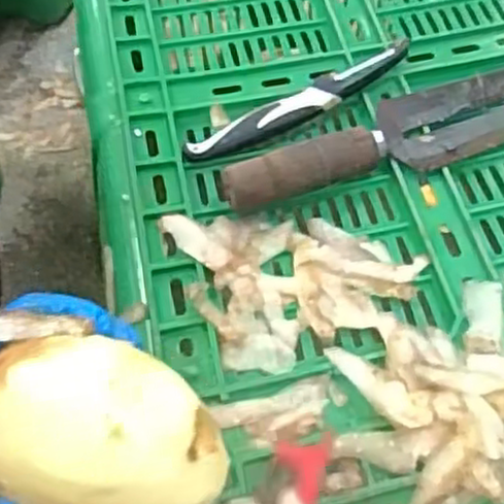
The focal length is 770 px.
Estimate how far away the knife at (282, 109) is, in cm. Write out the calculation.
Opposite edges: (186, 160), (407, 50)
Actual size across the line of sight ~ 16.8 cm
Size in the image = sqrt((407 - 186)**2 + (160 - 50)**2) = 247 px
Depth = focal length * actual size / size in the image = 770 * 16.8 / 247 = 52.4 cm
